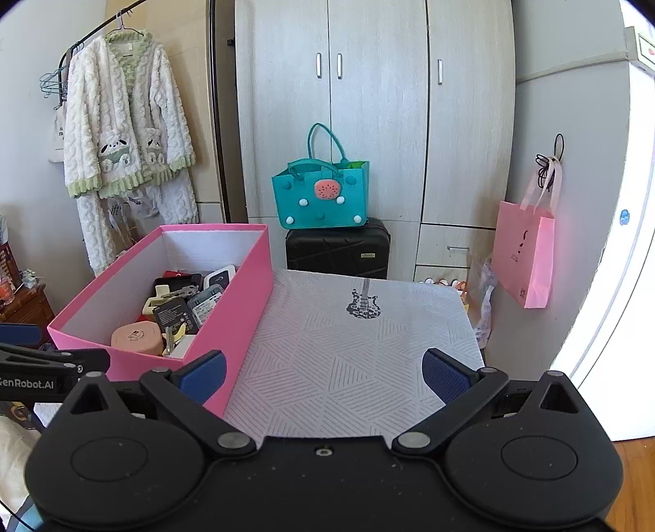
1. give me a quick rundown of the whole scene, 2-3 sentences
A room with pale wood-look cabinets along the back and a table covered by a white patterned cloth, with an open pink box of small items on it. A teal bag sits on a black case behind the table, clothes hang at the left and a pink bag hangs on the right wall. Black gripper hardware fills the bottom of the frame.
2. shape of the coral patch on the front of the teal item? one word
Oval
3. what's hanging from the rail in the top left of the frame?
It's a fluffy cream outfit with green trim, on a hanger.
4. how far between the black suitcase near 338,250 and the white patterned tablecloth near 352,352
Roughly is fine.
661 mm.
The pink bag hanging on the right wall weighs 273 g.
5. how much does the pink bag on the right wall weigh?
The pink bag weighs 273 g.
